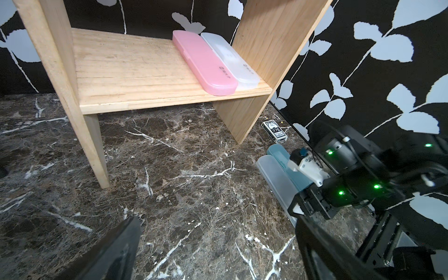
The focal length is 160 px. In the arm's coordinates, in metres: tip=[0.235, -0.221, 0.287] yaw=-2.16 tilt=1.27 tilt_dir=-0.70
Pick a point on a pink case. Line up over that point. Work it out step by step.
Pink case: pixel (218, 83)
Spot straight below the gripper: (171, 275)
Offset right in the picture ≈ 0.010 m
Offset up in the picture ≈ 0.237 m
Picture right, in the arm's axes = (cos(yaw), sin(yaw)) = (cos(-2.16), sin(-2.16)) = (-0.556, -0.831)
Picture up, in the arm's axes = (-sin(yaw), cos(yaw)) = (0.831, -0.556)
Move = offset right × picture right + offset up × picture up = 0.010 × (-0.556, -0.831) + 0.237 × (0.831, -0.556) = (0.191, -0.140) m
New position = tip + move = (0.235, -0.221) + (0.191, -0.140) = (0.426, -0.361) m
Distance to move = √(0.191² + (-0.140)²) = 0.237 m
Lined up already (within 0.02 m)? 0.237 ≥ 0.02, so no
